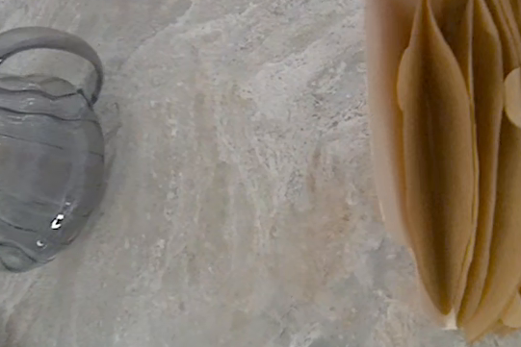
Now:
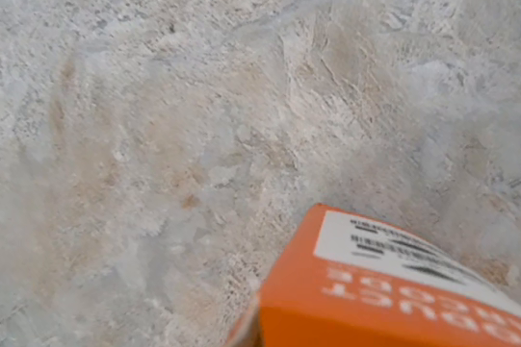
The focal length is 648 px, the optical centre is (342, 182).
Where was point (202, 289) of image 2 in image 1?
[409, 281]
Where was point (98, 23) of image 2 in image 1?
[333, 123]
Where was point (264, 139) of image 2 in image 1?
hidden
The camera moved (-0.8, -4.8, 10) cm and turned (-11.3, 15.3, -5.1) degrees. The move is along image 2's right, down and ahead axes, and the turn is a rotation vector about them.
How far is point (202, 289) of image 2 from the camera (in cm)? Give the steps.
Same point in image 1: (409, 281)
Lens distortion: small, but non-square pixels can throw off triangulation
Depth ~ 19.7 cm
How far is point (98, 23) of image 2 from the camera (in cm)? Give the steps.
Same point in image 1: (333, 123)
Lens distortion: small, but non-square pixels can throw off triangulation
Depth ~ 20.4 cm
